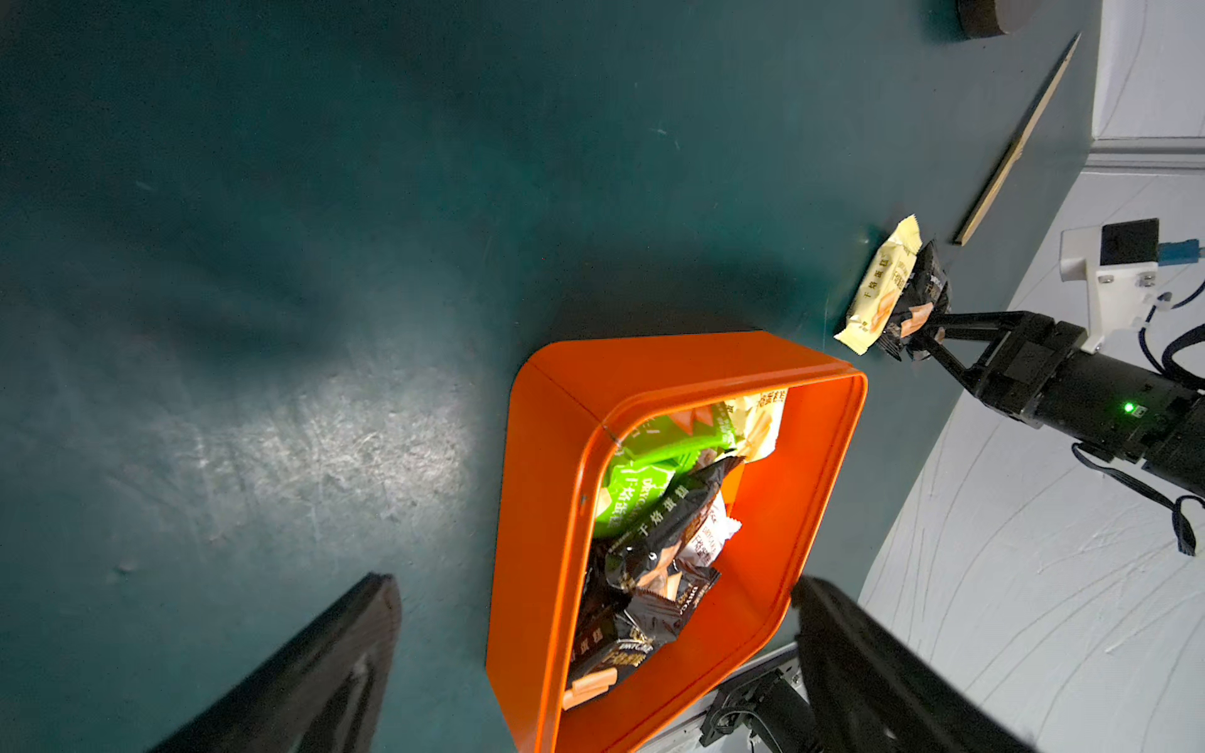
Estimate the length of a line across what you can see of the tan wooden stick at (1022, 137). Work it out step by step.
True size ≈ 21.6 cm
Endpoints: (959, 245), (1076, 48)
Size in the image = √((1076 - 959)² + (245 - 48)²) = 229 px
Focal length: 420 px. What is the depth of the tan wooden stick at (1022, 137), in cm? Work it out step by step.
Distance from the camera = focal length · true size / size in the image = 420 · 21.6 / 229 = 39.6 cm
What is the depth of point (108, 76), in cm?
8.5
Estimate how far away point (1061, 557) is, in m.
0.543
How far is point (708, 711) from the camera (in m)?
0.450
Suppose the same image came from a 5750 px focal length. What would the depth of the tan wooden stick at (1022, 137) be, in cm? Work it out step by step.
Distance from the camera = focal length · true size / size in the image = 5750 · 21.6 / 229 = 542.4 cm
